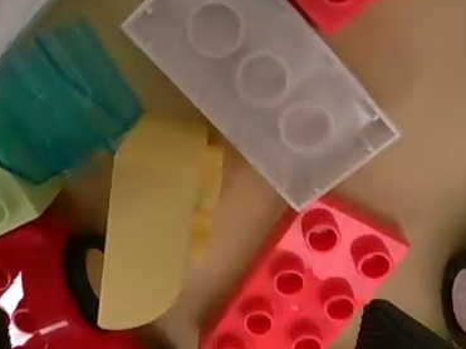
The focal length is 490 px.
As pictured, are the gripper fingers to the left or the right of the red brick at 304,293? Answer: left
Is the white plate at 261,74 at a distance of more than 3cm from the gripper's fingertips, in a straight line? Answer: Yes
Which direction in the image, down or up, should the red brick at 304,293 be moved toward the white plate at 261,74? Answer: up
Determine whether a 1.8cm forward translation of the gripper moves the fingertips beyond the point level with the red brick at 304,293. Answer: No
